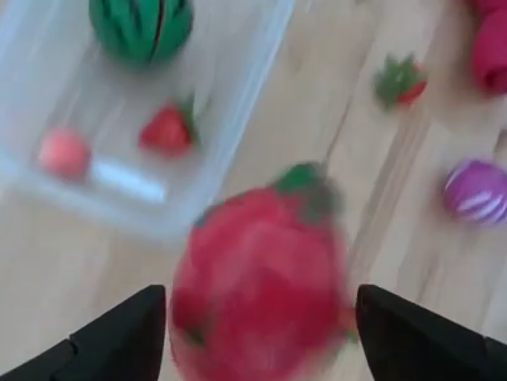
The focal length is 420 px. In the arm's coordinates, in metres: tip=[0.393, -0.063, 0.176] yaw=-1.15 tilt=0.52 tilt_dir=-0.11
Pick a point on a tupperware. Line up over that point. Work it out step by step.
Tupperware: at (122, 193)
Going straight down, the gripper lands at: (265, 306)
Offset right in the image ≈ -0.032 m
Offset up in the image ≈ 0.063 m
Image right, in the arm's axes = (cos(yaw), sin(yaw)) = (cos(-1.15), sin(-1.15)) = (0.408, -0.913)
Image up, in the arm's axes = (-sin(yaw), cos(yaw)) = (0.913, 0.408)
Move = offset right × image right + offset up × image up = -0.032 × (0.408, -0.913) + 0.063 × (0.913, 0.408) = (0.044, 0.055) m
New position = tip + move = (0.393, -0.063) + (0.044, 0.055) = (0.437, -0.008) m
Length of the move = √(0.044² + 0.055²) = 0.070 m
Lined up already (within 0.02 m)? 0.070 ≥ 0.02, so no
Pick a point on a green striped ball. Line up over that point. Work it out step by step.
Green striped ball: at (140, 26)
Going straight down, the gripper lands at: (265, 306)
Offset right in the image ≈ -0.026 m
Offset up in the image ≈ 0.147 m
Image right, in the arm's axes = (cos(yaw), sin(yaw)) = (cos(-1.15), sin(-1.15)) = (0.408, -0.913)
Image up, in the arm's axes = (-sin(yaw), cos(yaw)) = (0.913, 0.408)
Move = offset right × image right + offset up × image up = -0.026 × (0.408, -0.913) + 0.147 × (0.913, 0.408) = (0.124, 0.084) m
New position = tip + move = (0.393, -0.063) + (0.124, 0.084) = (0.517, 0.021) m
Length of the move = √(0.124² + 0.084²) = 0.150 m
Lined up already (within 0.02 m)? 0.150 ≥ 0.02, so no
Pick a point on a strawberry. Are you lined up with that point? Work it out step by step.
Strawberry: at (167, 128)
Going straight down, the gripper lands at: (265, 306)
Offset right in the image ≈ -0.007 m
Offset up in the image ≈ 0.099 m
Image right, in the arm's axes = (cos(yaw), sin(yaw)) = (cos(-1.15), sin(-1.15)) = (0.408, -0.913)
Image up, in the arm's axes = (-sin(yaw), cos(yaw)) = (0.913, 0.408)
Move = offset right × image right + offset up × image up = -0.007 × (0.408, -0.913) + 0.099 × (0.913, 0.408) = (0.088, 0.047) m
New position = tip + move = (0.393, -0.063) + (0.088, 0.047) = (0.481, -0.016) m
Length of the move = √(0.088² + 0.047²) = 0.100 m
Lined up (within 0.02 m)? 0.100 ≥ 0.02, so no
